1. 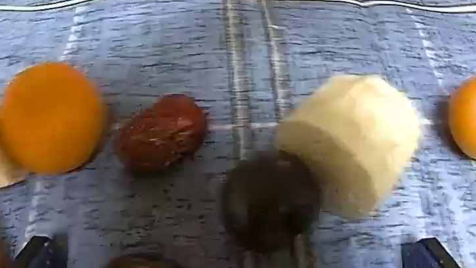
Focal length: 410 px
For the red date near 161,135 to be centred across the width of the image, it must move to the right.
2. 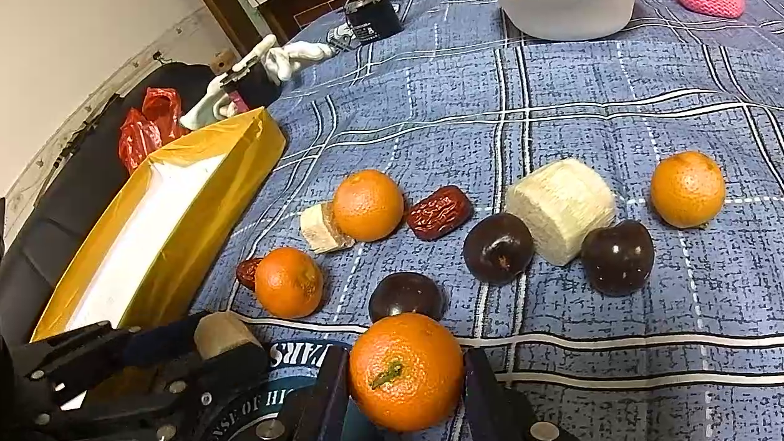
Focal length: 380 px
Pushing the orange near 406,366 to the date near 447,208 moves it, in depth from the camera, farther
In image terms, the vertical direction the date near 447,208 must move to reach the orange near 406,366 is down.
